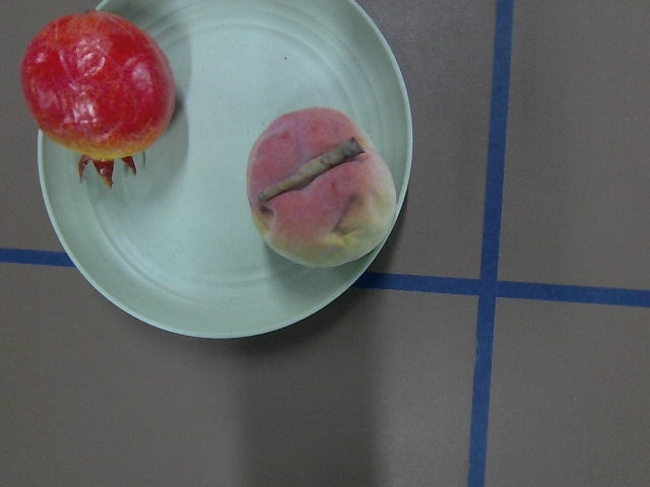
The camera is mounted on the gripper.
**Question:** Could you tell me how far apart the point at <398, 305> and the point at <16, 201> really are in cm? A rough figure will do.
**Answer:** roughly 27 cm

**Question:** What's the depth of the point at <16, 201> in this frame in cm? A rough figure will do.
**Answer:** roughly 32 cm

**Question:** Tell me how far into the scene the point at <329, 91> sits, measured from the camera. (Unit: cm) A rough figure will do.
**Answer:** roughly 29 cm

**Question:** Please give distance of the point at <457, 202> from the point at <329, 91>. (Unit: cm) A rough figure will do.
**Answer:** roughly 10 cm

